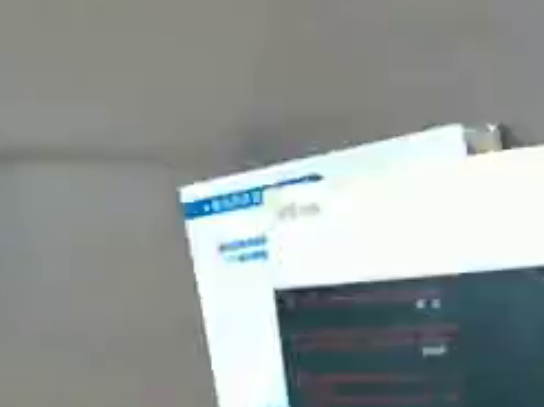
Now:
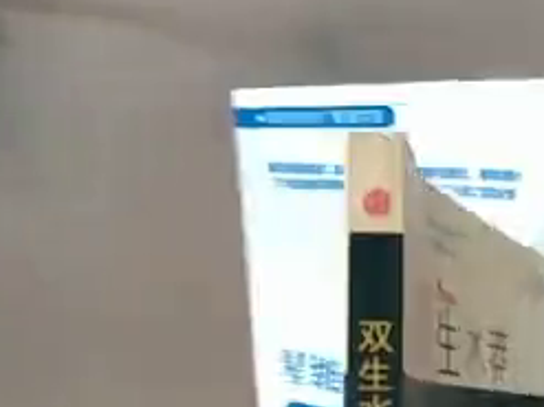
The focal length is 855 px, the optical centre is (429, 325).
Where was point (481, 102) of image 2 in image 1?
[391, 156]
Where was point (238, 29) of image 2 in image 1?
[176, 149]
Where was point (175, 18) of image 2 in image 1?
[117, 150]
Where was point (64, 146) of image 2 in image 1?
[21, 282]
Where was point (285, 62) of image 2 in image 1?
[220, 169]
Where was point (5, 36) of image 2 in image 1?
out of view
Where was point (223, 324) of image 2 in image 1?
out of view
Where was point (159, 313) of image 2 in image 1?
out of view
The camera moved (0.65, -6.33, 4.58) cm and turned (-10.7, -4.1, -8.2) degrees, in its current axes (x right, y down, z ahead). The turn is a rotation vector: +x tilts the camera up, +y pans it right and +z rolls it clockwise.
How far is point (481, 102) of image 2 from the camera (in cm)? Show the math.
Same point in image 1: (391, 156)
Lens distortion: small
Without the rotation = (391, 156) rotated by (10.7, 4.1, 8.2) degrees = (490, -17)
Parallax in y = -17 - 102 = -119 px
Pixels from centre = -17 - 325 = -342 px
Depth = (focal length * move down - pixels from centre * move ahead) / parallax = (855 * (-6.33) - (-342) * 4.58) / (-119) = (-5412.15 - (-1566.36)) / (-119) = -3845.79 / (-119) = 32.3 cm
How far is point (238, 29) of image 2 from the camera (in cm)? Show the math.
Same point in image 1: (176, 149)
Lens distortion: small
Without the rotation = (176, 149) rotated by (10.7, 4.1, 8.2) degrees = (268, -53)
Parallax in y = -53 - 29 = -82 px
Pixels from centre = -53 - 325 = -378 px
Depth = (focal length * move down - pixels from centre * move ahead) / parallax = (855 * (-6.33) - (-378) * 4.58) / (-82) = (-5412.15 - (-1731.24)) / (-82) = -3680.91 / (-82) = 44.9 cm
